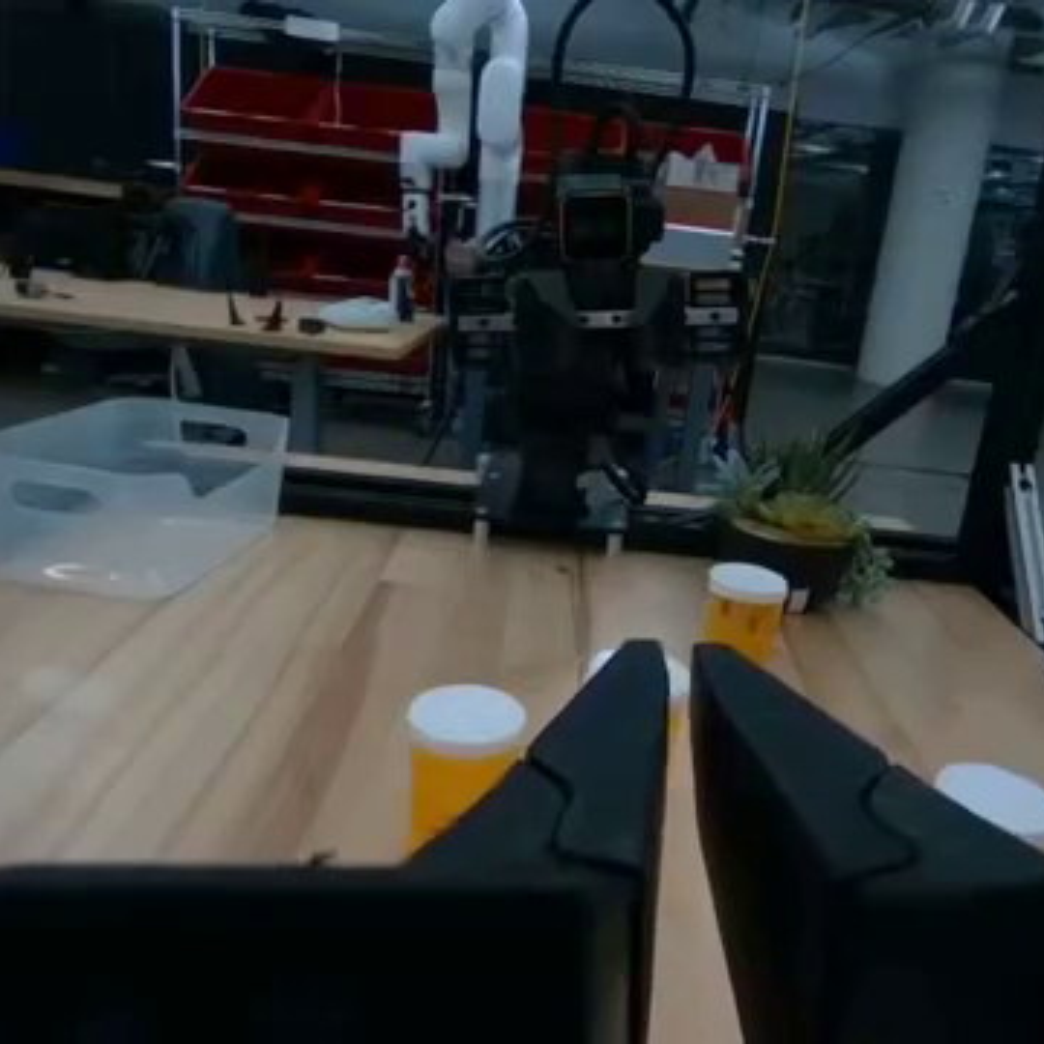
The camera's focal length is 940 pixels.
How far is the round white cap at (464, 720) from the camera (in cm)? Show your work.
Physical span ≈ 4.6 cm
Edge pixels: (407, 720), (526, 720)
Apparent span = 526 - 407 = 119 px
Depth = focal length · physical span / apparent span = 940 · 4.6 / 119 = 36.3 cm
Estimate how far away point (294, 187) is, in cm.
351.5
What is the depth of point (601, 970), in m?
0.040
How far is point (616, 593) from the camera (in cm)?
67.6
